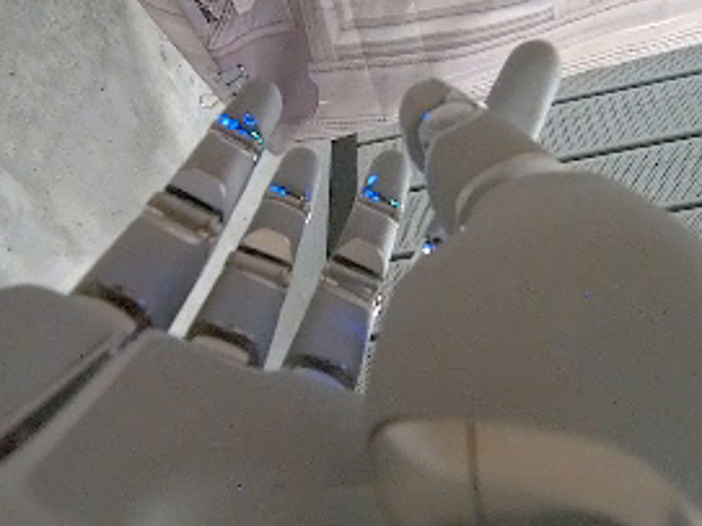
depth reading for point (9, 216): 528 mm.
which nearer point (110, 3) or point (459, 22): Point (459, 22).
spatial distance point (9, 216) to point (459, 22): 454 mm.
